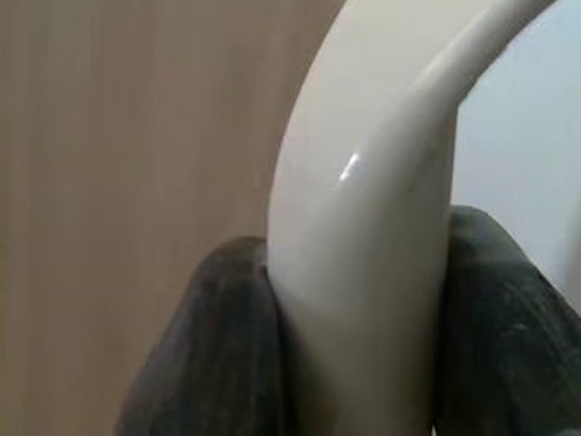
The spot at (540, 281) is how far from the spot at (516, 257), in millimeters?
5 mm.

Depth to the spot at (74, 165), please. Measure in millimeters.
802 mm.

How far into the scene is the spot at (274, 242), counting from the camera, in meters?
0.074 m.

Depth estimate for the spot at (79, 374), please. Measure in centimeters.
89.7 cm.

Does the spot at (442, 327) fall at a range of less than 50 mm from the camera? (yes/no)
No.

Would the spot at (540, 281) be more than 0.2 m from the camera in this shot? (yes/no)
No.

